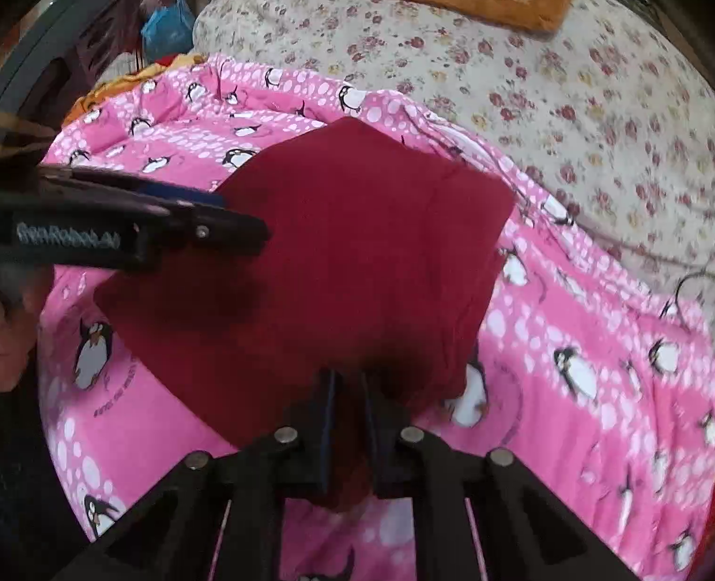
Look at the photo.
### Estimate how far from the lens the pink penguin-print blanket located at (569, 362) is. (in cm) Digits only.
16.8

### What's the depth of the surface at (144, 487) in this frame, in cm? Digits only.
8.2

### Could you estimate how far the surface at (113, 311) is from the camera, in cm? Digits only.
12.6

### Please determine how far apart the surface at (371, 76) and the pink penguin-print blanket located at (569, 362) are. (in cm) Digits only.
45.3

### Relative to the camera, is the surface at (169, 129) nearer than the surface at (356, 546)? Return a boolean.
false

### Estimate the true distance between the surface at (169, 129) and the surface at (113, 311). (in cm) Digits only.
41.1

### Quick one: the surface at (513, 391) nearer the lens than the surface at (371, 76)? Return a boolean.
true

